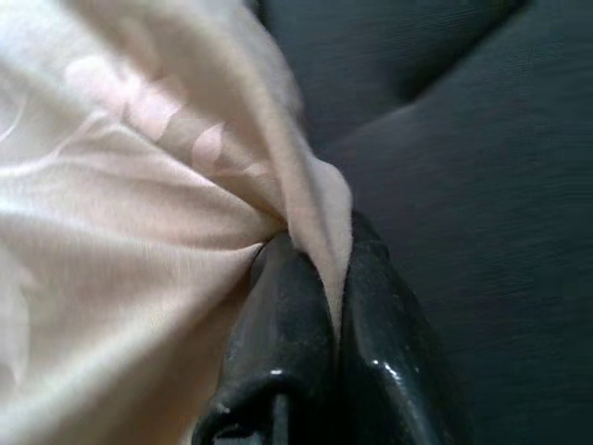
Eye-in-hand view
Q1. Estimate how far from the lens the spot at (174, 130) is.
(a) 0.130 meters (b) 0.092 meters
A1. b

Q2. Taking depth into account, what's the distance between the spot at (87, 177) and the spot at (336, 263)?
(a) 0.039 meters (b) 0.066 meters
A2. b

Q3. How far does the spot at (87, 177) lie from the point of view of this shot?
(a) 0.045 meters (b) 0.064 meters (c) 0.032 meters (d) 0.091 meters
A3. d

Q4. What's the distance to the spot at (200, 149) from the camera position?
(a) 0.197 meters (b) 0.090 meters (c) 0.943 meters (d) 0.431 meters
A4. b

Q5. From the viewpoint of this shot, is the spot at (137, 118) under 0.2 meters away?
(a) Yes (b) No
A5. a

